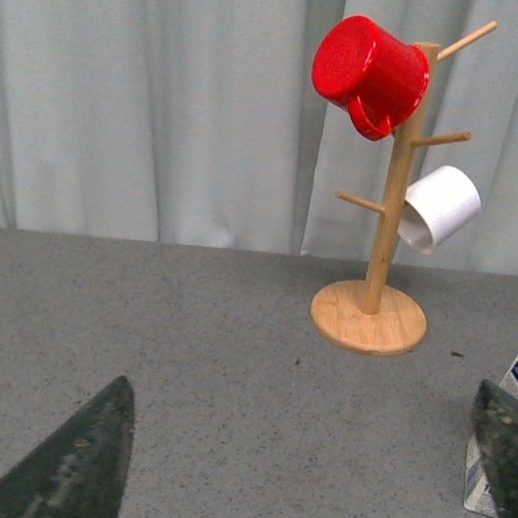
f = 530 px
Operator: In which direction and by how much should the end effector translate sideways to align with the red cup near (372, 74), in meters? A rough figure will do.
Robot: right: 0.08
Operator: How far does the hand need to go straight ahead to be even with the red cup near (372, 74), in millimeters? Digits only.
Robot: 353
